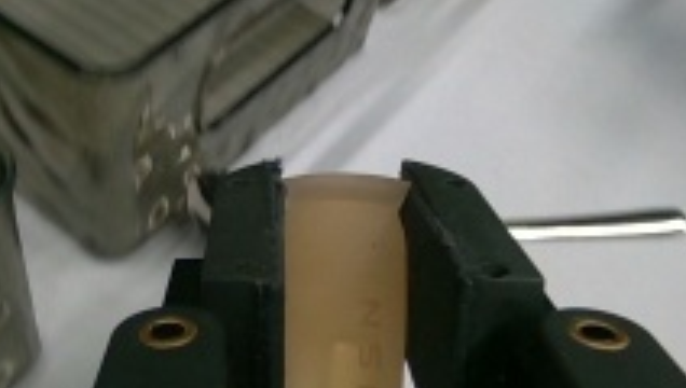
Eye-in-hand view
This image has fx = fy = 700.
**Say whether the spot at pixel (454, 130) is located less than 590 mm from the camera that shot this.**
yes

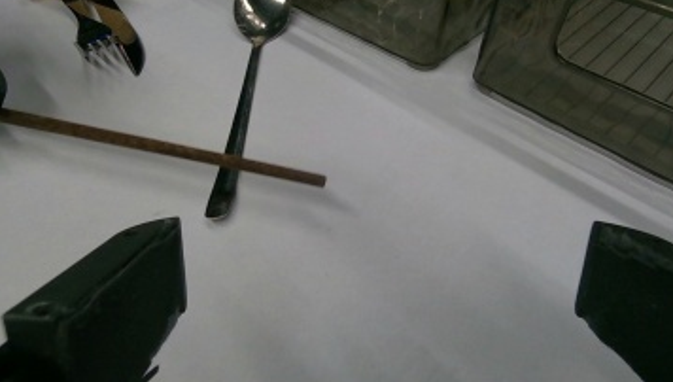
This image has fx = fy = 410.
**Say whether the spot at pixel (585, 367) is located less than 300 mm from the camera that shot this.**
yes

